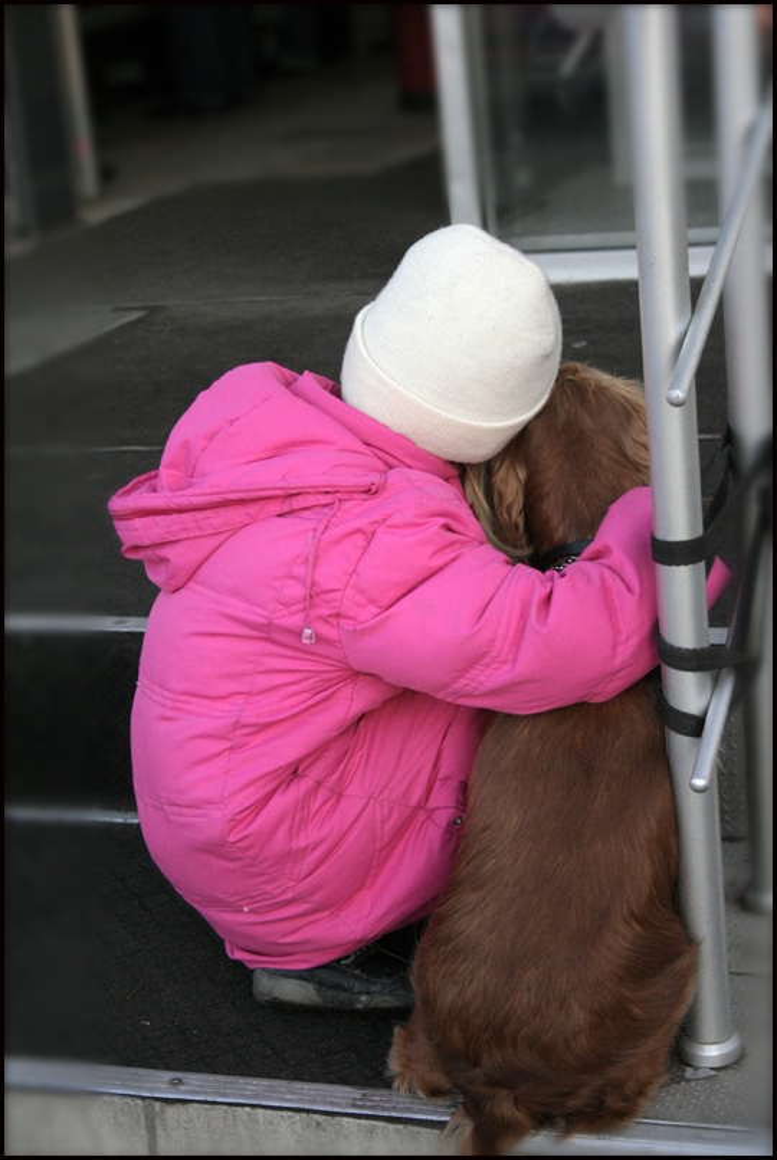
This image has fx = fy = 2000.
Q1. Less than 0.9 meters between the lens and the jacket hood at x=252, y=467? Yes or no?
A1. no

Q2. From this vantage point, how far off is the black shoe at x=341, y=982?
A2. About 2.015 meters.

